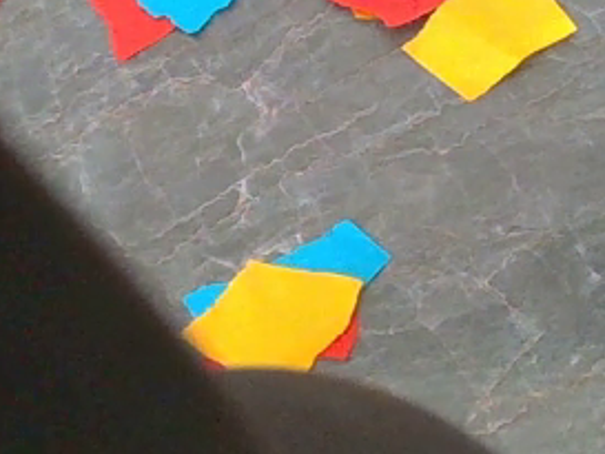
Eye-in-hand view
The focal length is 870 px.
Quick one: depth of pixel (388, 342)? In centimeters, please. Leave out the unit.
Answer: 29.0
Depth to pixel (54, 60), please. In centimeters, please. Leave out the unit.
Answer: 38.1
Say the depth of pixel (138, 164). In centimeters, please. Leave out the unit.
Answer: 34.6
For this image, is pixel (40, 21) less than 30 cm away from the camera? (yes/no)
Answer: No
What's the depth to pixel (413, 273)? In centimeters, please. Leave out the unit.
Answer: 29.7
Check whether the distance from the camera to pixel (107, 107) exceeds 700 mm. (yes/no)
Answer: No
